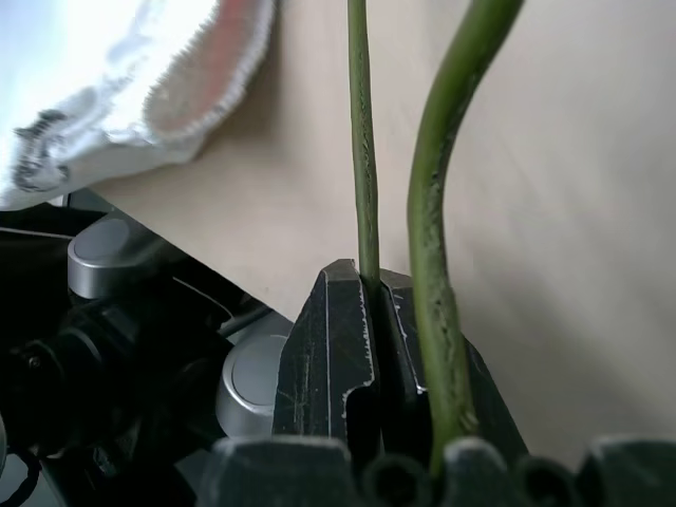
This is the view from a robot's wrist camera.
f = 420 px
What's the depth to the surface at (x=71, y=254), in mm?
379 mm

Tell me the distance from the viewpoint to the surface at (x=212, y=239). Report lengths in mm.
164 mm

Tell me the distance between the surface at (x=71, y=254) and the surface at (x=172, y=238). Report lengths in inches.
10.5 in

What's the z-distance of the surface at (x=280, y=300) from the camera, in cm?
14.9 cm

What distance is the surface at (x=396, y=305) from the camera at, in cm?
6.9 cm

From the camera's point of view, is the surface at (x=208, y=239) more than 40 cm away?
no

